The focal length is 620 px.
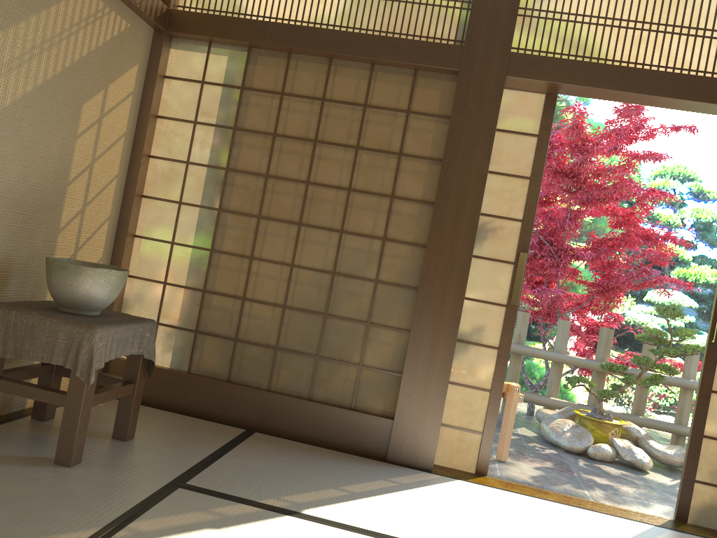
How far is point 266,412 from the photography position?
362 centimetres

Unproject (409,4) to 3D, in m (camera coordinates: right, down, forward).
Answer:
(0.30, -1.54, 3.62)

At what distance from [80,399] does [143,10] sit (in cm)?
220

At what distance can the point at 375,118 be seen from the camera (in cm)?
363

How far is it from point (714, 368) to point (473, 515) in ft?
5.33

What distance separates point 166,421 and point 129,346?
2.59 ft

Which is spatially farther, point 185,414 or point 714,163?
point 714,163

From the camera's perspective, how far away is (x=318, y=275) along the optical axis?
3650 mm

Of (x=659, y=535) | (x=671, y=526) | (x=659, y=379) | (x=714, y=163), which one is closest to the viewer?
(x=659, y=535)

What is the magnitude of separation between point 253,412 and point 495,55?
2.45 metres

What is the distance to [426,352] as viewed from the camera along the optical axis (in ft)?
11.3

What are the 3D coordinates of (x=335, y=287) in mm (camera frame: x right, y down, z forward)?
(-133, 109, 3635)

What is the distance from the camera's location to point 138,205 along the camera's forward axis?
381 cm

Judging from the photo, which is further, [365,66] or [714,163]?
[714,163]

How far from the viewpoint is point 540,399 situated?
5.92 metres

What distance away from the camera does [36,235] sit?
121 inches

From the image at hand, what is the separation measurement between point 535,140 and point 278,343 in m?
1.91

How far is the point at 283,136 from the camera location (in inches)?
146

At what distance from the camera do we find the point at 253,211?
3.72m

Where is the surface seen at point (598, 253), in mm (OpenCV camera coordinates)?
(2462, -155, 6375)

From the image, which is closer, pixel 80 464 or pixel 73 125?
pixel 80 464

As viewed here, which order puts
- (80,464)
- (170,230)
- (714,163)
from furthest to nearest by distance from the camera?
(714,163)
(170,230)
(80,464)

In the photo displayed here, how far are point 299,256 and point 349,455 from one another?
1.17 metres
